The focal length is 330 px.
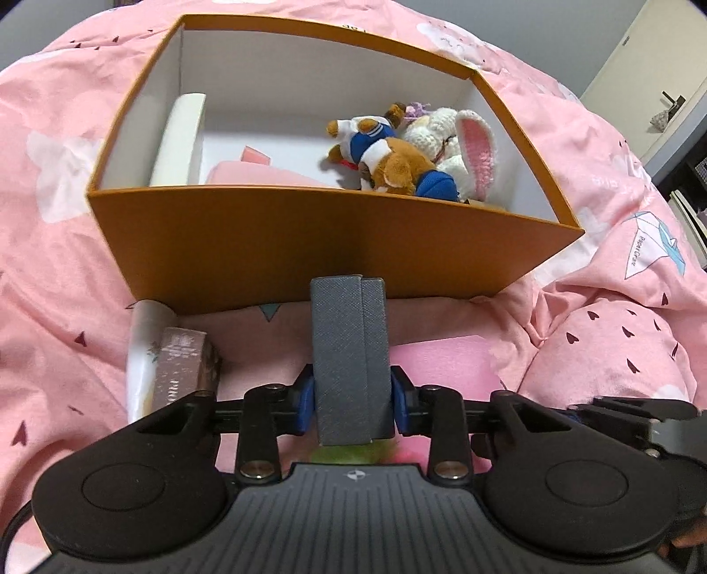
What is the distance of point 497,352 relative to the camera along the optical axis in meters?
0.243

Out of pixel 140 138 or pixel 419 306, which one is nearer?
pixel 140 138

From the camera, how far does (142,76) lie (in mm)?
126

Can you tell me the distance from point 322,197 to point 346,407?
0.270 ft

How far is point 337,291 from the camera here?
131 millimetres

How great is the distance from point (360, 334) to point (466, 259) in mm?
108

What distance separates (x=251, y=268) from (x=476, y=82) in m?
0.299

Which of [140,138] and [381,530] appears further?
[140,138]

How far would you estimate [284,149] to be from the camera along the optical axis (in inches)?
10.62

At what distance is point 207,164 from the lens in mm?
235

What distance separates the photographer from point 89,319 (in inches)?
6.00

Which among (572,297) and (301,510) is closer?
(301,510)

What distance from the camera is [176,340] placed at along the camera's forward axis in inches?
5.91

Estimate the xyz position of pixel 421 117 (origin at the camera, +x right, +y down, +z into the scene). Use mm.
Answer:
(65, -173, 283)

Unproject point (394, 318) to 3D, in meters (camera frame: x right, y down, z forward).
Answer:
(0.028, 0.017, 0.234)

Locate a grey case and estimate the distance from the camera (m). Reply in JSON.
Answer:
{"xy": [349, 353], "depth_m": 0.126}

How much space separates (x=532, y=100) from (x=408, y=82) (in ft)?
0.829

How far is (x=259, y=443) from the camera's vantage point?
0.070 m
